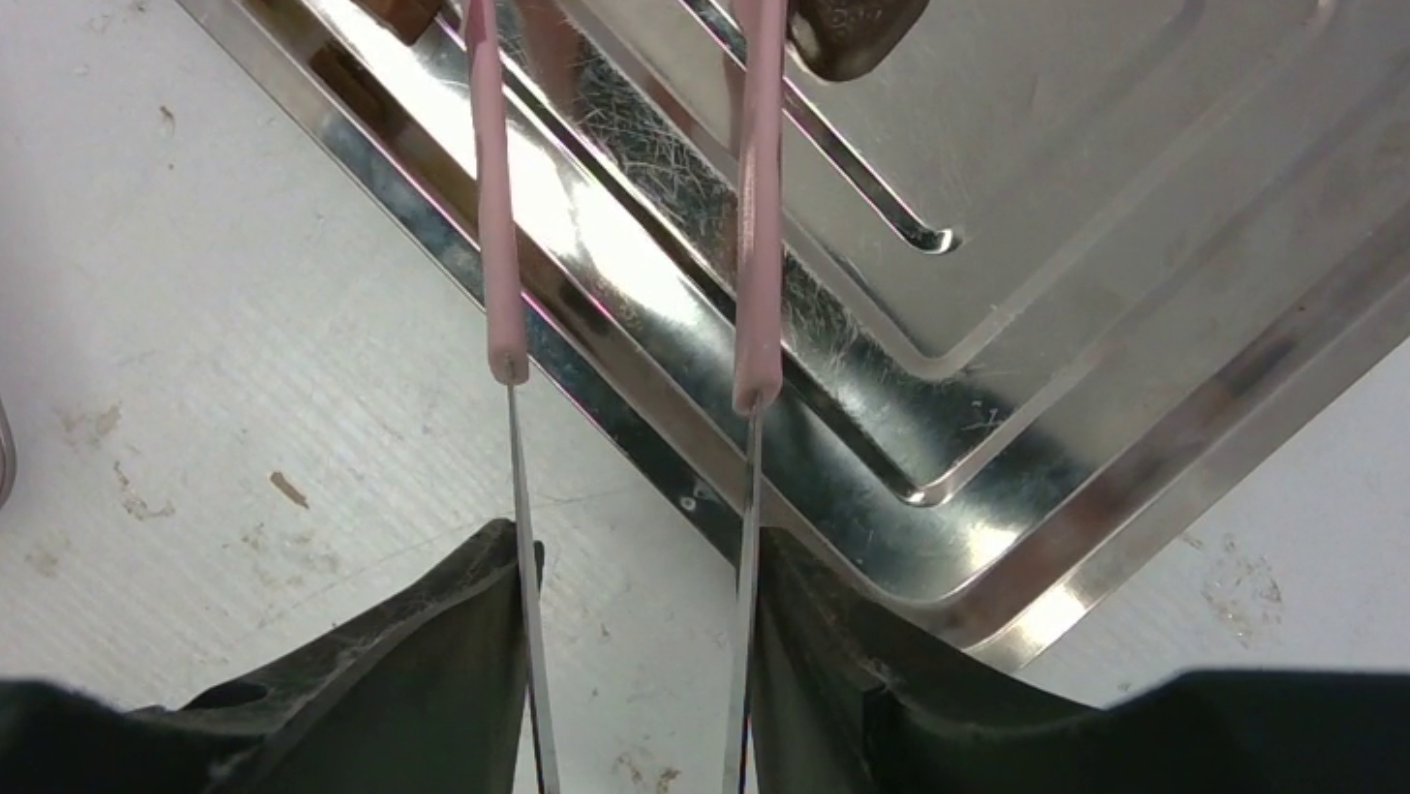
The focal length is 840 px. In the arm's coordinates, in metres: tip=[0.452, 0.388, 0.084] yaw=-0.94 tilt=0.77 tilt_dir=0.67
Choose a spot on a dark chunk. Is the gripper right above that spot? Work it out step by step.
Dark chunk: pixel (855, 12)
Where the gripper would land: (649, 483)
Gap right in the image ≈ 0.046 m
Gap up in the image ≈ 0.106 m
Image right, in the arm's axes = (cos(yaw), sin(yaw)) = (cos(-0.94), sin(-0.94)) = (0.590, -0.808)
Image up, in the arm's axes = (-sin(yaw), cos(yaw)) = (0.808, 0.590)
Move = gap right × image right + gap up × image up = 0.046 × (0.590, -0.808) + 0.106 × (0.808, 0.590) = (0.113, 0.025) m
New position = tip + move = (0.452, 0.388) + (0.113, 0.025) = (0.565, 0.413) m
Distance to move = √(0.113² + 0.025²) = 0.116 m
Lined up (within 0.02 m)? 0.116 ≥ 0.02, so no
